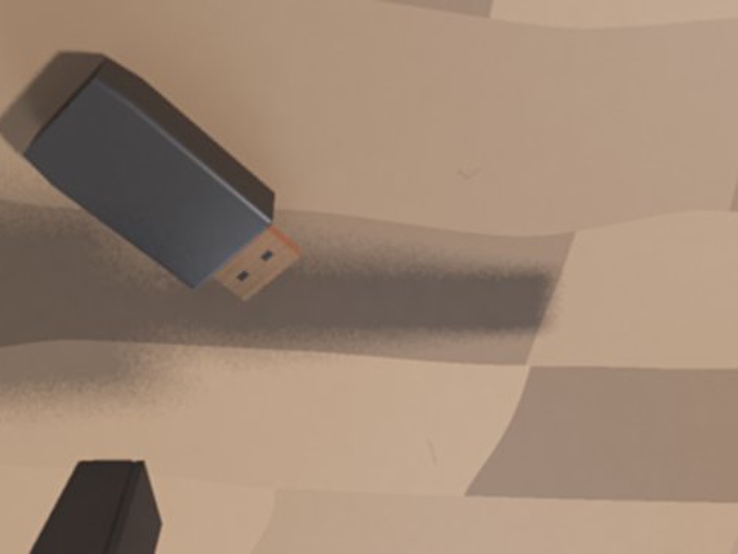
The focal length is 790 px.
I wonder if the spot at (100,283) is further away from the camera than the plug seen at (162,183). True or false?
true

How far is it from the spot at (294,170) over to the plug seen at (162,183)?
0.9 inches

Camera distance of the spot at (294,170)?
5.4 inches

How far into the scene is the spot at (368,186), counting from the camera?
5.5 inches

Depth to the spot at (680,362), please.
6.6 inches

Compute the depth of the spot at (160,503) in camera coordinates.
7.3 inches

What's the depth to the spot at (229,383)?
6.5 inches

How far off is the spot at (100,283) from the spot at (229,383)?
1.3 inches

